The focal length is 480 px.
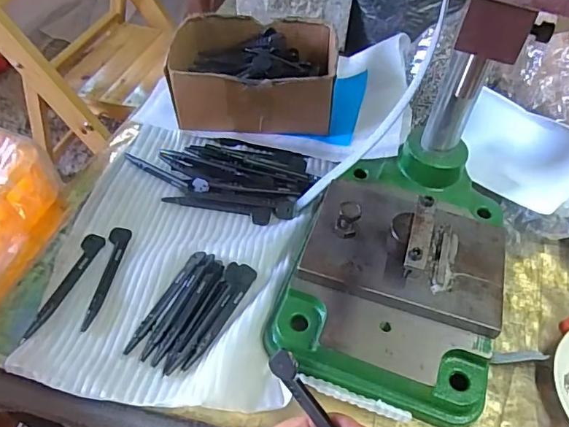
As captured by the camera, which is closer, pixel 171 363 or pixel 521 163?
pixel 171 363

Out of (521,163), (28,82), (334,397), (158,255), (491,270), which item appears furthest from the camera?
(28,82)

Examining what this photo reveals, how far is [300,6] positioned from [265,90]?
18.2cm

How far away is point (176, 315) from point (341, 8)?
40.7 centimetres

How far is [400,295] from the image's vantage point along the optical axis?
341 millimetres

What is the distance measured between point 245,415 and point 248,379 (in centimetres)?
2.4

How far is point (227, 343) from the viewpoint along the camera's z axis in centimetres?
34.3

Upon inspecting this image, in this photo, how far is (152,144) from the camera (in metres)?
0.490

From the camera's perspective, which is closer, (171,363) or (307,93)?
(171,363)

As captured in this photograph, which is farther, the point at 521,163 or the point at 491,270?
the point at 521,163

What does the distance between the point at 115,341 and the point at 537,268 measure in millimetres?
361

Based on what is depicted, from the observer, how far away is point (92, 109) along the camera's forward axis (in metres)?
0.913

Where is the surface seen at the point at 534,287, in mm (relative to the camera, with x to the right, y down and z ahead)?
(220, 65, 412)

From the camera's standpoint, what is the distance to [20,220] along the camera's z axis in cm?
42.2

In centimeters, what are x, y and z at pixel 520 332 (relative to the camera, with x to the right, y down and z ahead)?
(19.3, 9.7, 38.2)

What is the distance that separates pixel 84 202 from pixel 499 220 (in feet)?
1.219

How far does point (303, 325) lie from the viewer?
1.145ft

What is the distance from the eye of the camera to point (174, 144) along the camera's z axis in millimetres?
493

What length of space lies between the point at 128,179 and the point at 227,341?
19.4 centimetres

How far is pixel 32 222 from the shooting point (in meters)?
0.432

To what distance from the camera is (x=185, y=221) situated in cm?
43.0

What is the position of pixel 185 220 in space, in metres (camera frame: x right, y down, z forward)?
(-0.087, 0.006, 0.432)

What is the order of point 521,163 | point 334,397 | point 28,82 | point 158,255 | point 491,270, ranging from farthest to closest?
point 28,82
point 521,163
point 158,255
point 491,270
point 334,397
